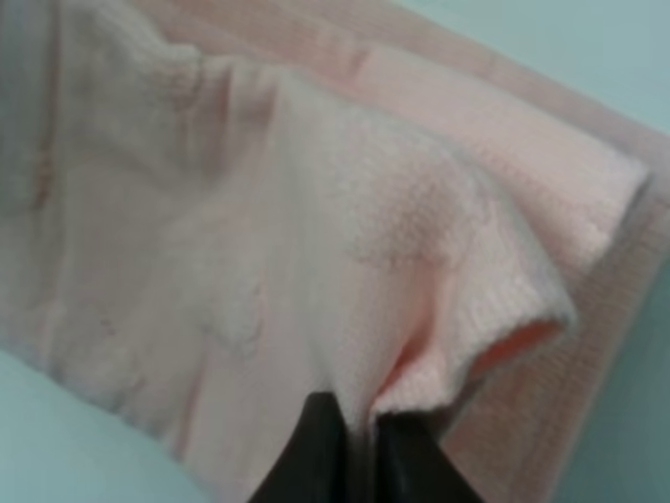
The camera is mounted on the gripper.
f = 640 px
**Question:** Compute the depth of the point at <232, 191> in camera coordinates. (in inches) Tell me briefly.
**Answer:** Roughly 6.9 inches from the viewpoint.

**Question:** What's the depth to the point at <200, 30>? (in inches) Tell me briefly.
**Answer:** It's about 6.9 inches away.

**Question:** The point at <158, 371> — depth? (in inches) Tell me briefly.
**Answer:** That's 7.3 inches.

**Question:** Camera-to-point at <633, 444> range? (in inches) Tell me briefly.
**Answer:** It's 6.8 inches away.

